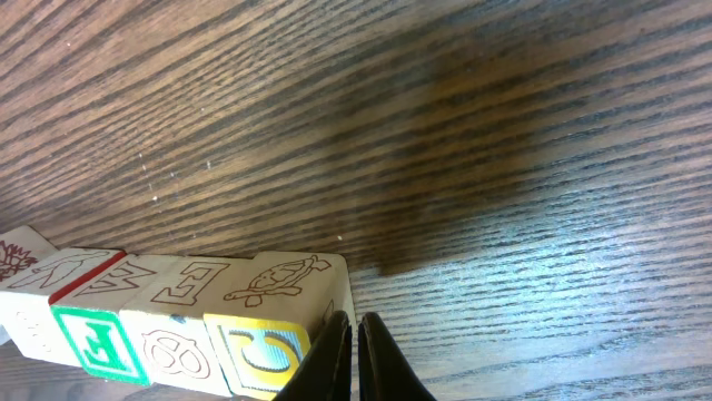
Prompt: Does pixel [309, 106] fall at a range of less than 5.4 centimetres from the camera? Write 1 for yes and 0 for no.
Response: 0

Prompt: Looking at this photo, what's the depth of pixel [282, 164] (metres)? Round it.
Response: 0.10 metres

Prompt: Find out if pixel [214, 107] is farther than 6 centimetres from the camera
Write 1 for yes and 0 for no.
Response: 1

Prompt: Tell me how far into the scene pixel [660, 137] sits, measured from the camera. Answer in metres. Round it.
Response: 0.07 metres

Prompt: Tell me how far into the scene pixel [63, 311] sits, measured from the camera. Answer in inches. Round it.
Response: 4 inches

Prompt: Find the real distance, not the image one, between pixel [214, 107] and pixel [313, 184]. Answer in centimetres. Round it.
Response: 4 centimetres

